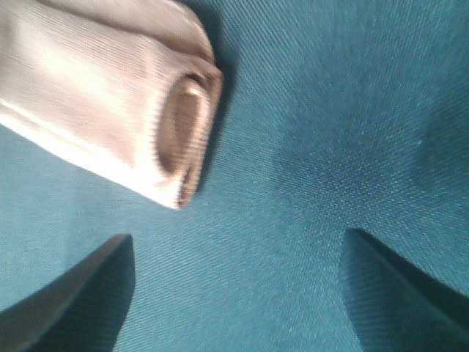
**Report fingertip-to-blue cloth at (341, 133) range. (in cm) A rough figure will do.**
9

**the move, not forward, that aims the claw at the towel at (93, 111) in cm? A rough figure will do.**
left: 7 / up: 3

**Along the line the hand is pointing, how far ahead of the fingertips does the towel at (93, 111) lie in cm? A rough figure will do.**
10

